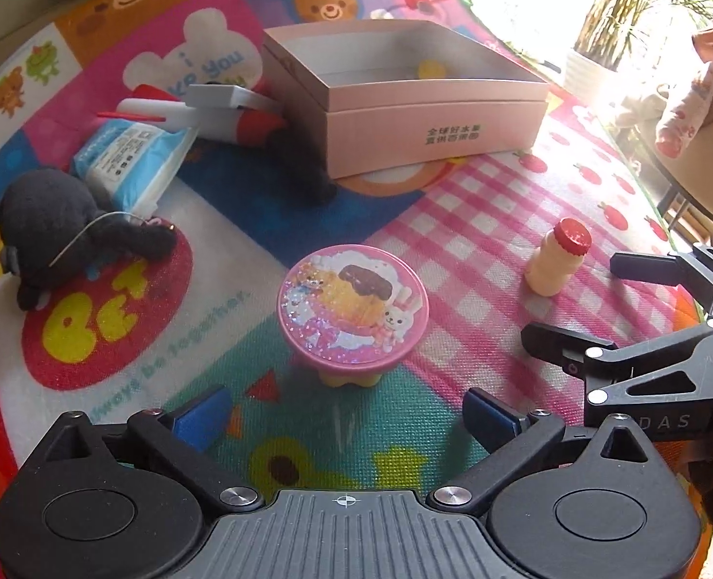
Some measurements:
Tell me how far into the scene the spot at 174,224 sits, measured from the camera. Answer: approx. 217 mm
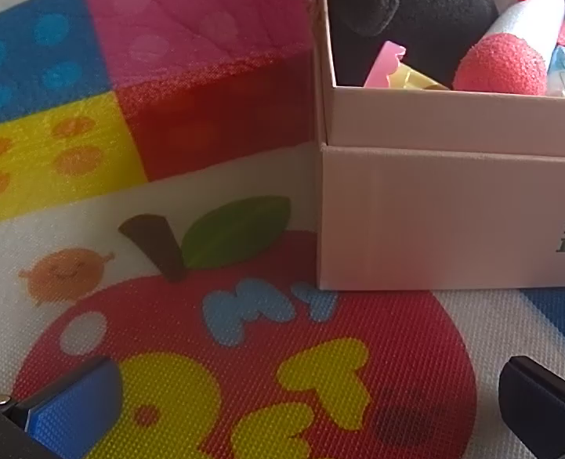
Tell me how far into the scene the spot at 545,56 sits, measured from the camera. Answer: approx. 190 mm
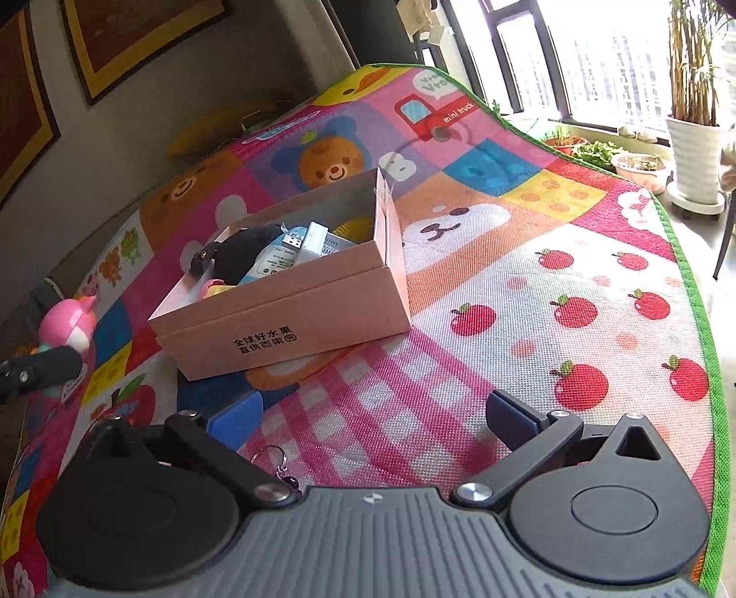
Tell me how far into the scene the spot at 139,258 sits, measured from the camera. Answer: approx. 457 mm
